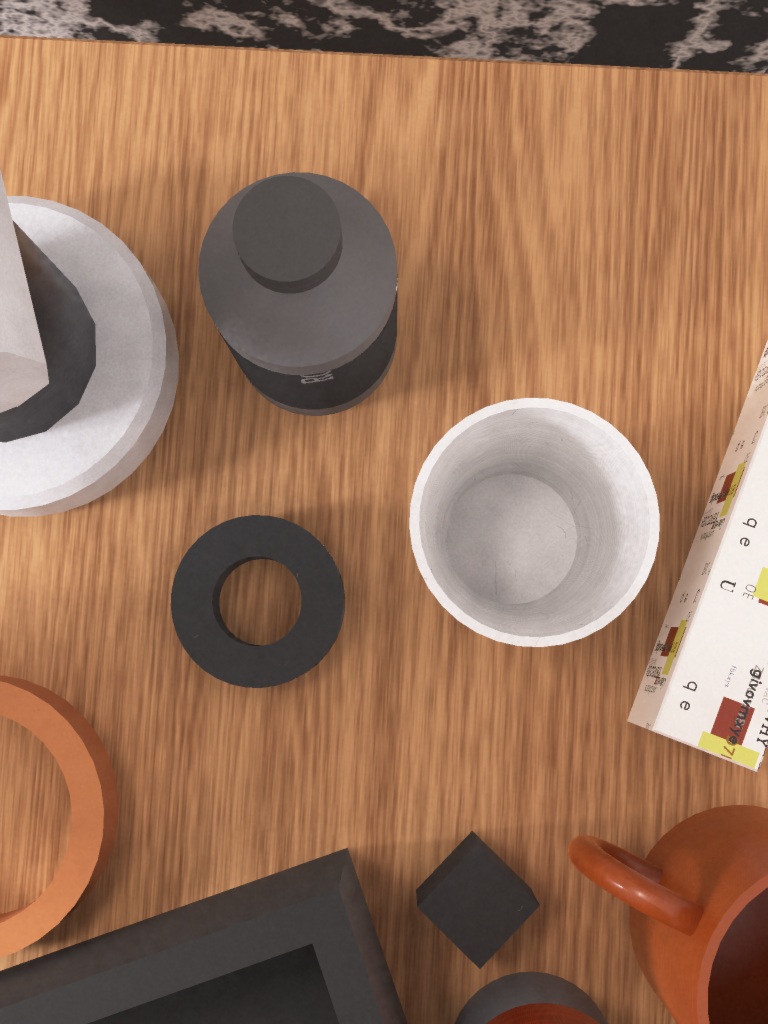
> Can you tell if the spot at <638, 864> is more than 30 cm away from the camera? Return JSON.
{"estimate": true}
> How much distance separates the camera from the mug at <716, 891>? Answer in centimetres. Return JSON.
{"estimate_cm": 38.6}
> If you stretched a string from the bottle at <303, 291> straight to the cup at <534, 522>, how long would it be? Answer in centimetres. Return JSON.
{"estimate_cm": 15.1}
